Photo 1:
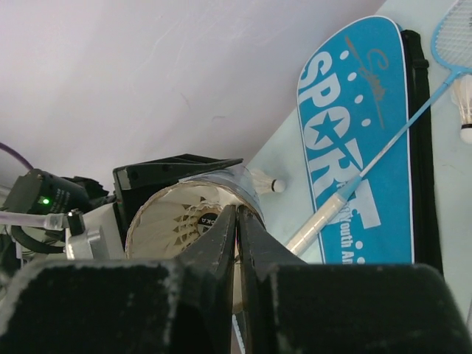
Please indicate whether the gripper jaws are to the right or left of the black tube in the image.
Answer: Right.
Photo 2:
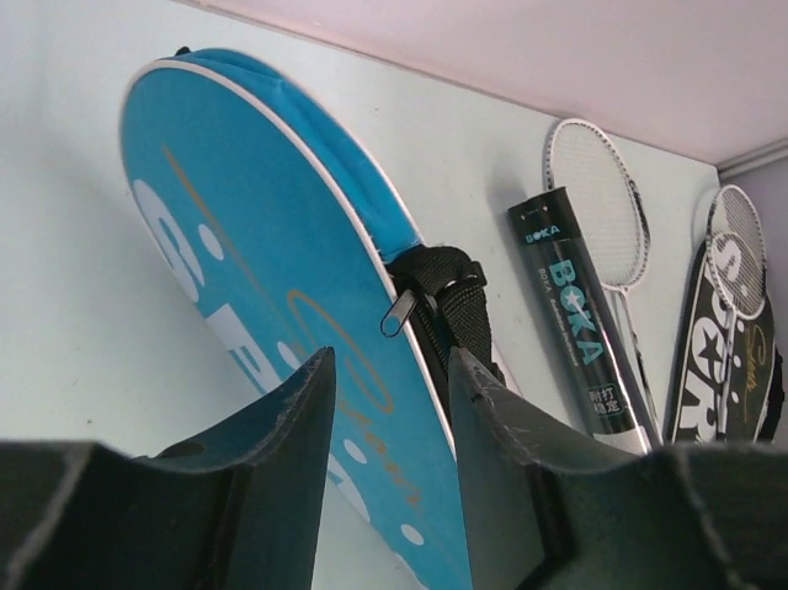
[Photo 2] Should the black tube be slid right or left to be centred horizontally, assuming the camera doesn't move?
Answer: Left.
